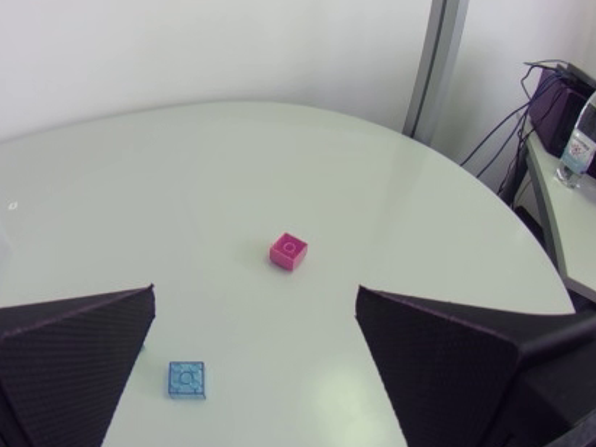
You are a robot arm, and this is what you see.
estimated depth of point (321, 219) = 17.3 in.
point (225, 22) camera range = 22.6 in.
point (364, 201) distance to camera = 18.8 in.
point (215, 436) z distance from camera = 9.2 in.
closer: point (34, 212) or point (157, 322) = Point (157, 322).
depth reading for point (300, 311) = 13.4 in.
